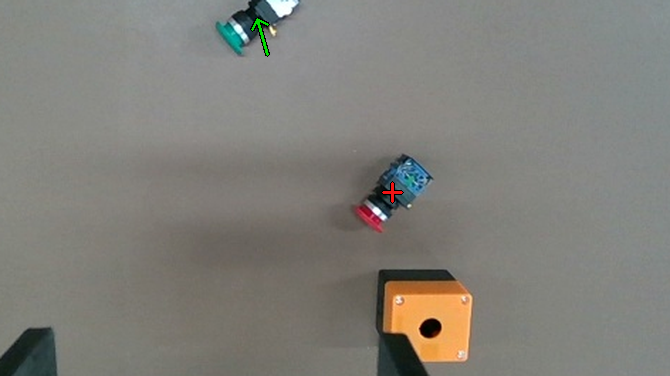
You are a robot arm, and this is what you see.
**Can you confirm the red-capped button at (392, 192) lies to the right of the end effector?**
Yes.

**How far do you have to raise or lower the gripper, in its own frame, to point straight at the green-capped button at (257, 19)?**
Up 136mm.

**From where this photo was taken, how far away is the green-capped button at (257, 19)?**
519mm.

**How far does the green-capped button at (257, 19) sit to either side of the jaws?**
Right 14mm.

